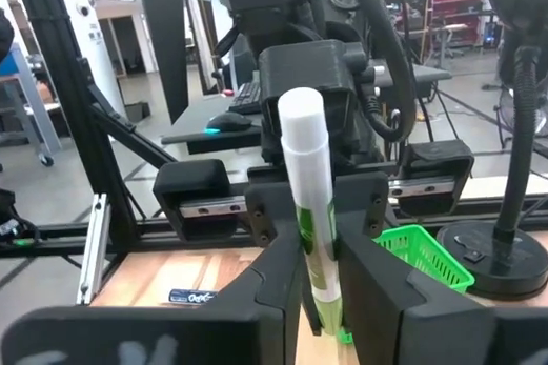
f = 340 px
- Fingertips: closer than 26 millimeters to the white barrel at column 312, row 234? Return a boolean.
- true
